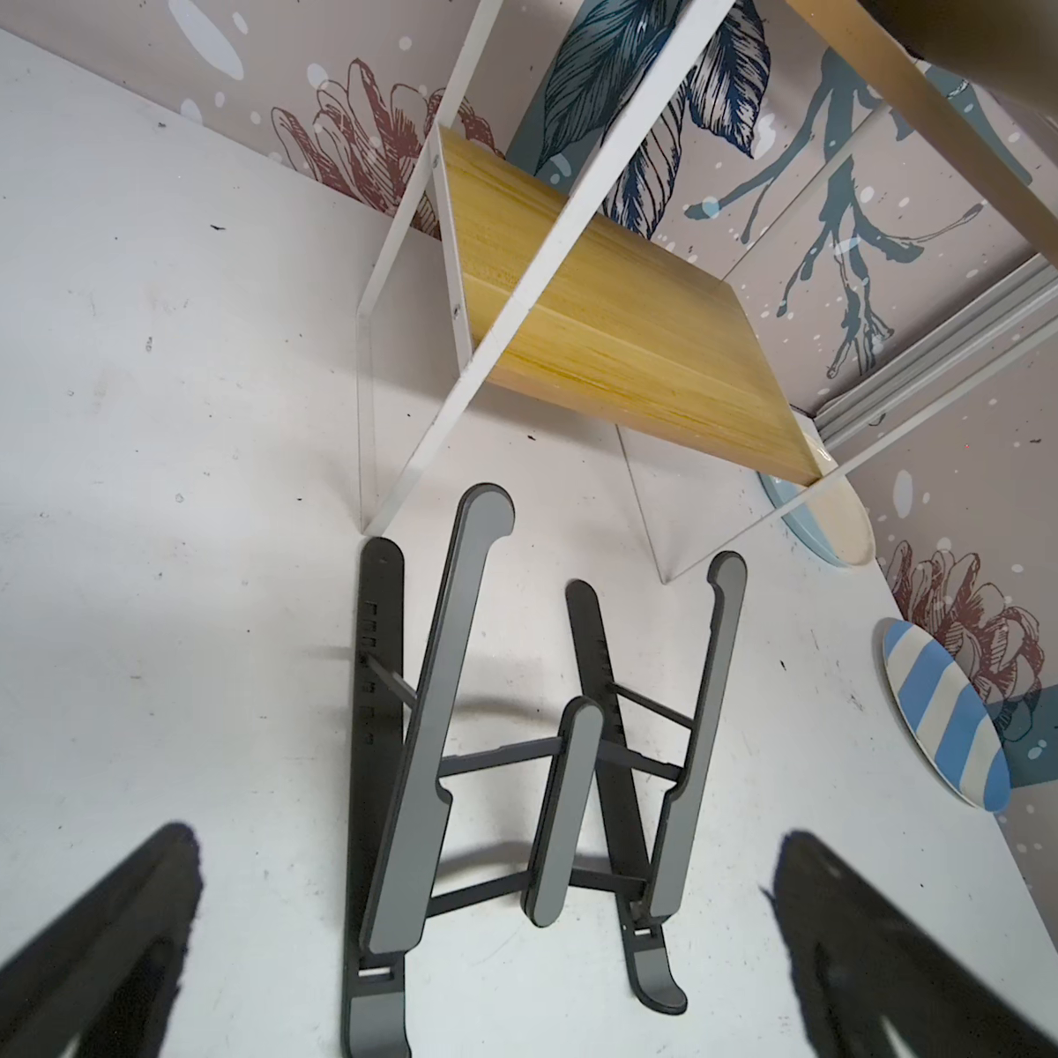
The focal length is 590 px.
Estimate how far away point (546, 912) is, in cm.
30.9
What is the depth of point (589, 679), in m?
0.433
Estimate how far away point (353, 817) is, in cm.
30.8
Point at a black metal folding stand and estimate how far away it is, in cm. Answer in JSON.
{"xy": [400, 802], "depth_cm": 26.4}
